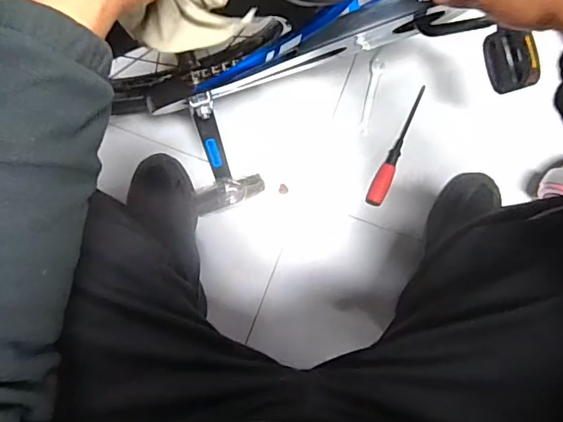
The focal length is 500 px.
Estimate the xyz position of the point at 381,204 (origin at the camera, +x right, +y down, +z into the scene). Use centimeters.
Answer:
(15.7, -1.1, 79.6)

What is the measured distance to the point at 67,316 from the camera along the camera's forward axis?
33.9 cm

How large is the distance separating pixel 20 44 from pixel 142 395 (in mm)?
276

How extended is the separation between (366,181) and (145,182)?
1.133ft

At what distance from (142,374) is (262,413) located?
0.12 m

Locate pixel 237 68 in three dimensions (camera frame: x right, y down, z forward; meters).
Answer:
(-0.050, -0.161, 0.566)

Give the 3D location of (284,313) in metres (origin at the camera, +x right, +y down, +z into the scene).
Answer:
(0.004, 0.168, 0.820)

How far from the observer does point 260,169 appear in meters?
0.79

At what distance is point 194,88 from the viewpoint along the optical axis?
1.919 feet

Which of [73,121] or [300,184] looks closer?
[73,121]

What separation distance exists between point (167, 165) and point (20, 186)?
1.654 feet

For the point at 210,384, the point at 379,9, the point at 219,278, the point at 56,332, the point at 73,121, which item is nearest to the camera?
the point at 73,121

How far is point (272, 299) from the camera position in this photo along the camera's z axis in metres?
0.82

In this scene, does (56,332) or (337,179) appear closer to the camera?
(56,332)

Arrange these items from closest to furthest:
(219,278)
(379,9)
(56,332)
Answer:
(56,332)
(379,9)
(219,278)

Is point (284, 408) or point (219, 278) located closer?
point (284, 408)

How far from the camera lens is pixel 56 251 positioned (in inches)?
10.70

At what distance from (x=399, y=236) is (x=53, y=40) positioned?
652 mm

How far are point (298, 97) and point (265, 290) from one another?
31.3 centimetres

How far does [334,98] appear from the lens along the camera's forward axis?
0.79 meters

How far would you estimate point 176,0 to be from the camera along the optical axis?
358 millimetres

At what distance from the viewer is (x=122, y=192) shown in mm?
778

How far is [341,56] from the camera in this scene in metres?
0.79
